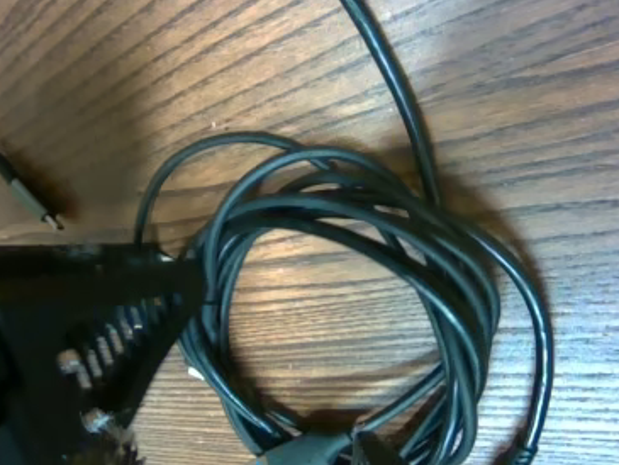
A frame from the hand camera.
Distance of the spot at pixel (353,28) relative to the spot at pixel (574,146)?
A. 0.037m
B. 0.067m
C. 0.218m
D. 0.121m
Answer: B
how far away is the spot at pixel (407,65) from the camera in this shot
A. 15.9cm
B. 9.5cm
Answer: A
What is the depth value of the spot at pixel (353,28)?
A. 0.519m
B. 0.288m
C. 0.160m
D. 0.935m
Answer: C
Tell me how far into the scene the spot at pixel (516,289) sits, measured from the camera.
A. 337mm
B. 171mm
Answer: B
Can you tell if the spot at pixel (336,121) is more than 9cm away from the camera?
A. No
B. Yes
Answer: B
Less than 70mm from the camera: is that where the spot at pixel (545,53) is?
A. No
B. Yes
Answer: A
